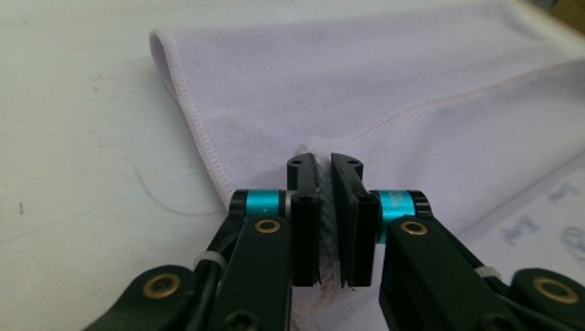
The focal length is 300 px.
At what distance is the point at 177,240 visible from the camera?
0.391ft

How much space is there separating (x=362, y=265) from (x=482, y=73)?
0.243 meters

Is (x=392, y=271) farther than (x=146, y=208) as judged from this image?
No

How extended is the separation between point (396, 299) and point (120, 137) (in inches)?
5.39

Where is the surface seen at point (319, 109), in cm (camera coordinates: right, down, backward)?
(1.7, -3.4, -18.6)

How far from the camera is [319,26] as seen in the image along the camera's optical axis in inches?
9.32

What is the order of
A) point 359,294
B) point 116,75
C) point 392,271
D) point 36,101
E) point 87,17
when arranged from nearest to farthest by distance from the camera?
1. point 392,271
2. point 359,294
3. point 36,101
4. point 116,75
5. point 87,17

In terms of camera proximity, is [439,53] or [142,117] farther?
[439,53]

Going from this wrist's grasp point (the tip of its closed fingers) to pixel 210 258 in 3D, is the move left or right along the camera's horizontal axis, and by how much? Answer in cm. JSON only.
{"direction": "left", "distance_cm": 2.8}

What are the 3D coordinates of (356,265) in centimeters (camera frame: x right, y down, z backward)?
(1.7, 2.7, -8.0)

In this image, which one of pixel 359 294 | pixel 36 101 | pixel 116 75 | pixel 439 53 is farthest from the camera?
pixel 439 53

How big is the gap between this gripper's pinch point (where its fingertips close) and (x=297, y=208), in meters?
0.035

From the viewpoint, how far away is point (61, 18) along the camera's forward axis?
0.186m

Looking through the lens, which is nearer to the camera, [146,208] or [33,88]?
[146,208]

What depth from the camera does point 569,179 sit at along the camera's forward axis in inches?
7.76

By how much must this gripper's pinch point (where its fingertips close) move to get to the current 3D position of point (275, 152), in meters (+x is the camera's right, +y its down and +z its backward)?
(-0.019, -0.013, -0.043)

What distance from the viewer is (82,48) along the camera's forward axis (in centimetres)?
17.3

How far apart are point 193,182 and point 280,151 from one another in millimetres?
47

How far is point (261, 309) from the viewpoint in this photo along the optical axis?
0.048 metres

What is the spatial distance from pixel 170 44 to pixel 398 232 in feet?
0.547

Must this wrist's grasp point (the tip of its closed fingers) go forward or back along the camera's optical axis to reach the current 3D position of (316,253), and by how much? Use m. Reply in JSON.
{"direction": "back", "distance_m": 0.032}

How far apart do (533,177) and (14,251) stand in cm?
26.3

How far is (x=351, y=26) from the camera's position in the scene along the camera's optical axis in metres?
0.250

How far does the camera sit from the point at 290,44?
0.709 ft

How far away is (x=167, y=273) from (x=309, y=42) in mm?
206

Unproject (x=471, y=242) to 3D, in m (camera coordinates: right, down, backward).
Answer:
(0.087, 0.037, -0.143)

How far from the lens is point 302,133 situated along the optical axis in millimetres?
171
